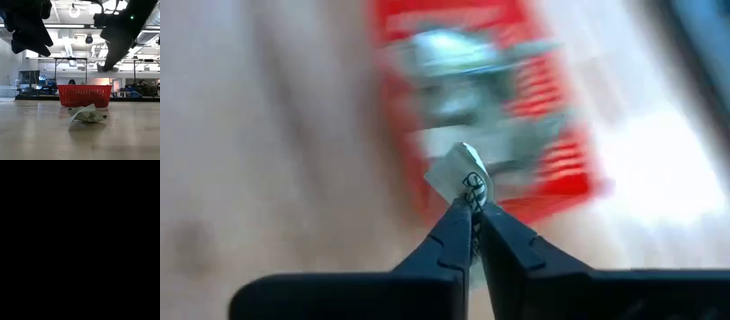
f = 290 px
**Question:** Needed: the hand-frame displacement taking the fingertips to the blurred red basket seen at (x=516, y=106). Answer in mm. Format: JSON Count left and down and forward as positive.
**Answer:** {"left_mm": -34, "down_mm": -22, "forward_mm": 96}

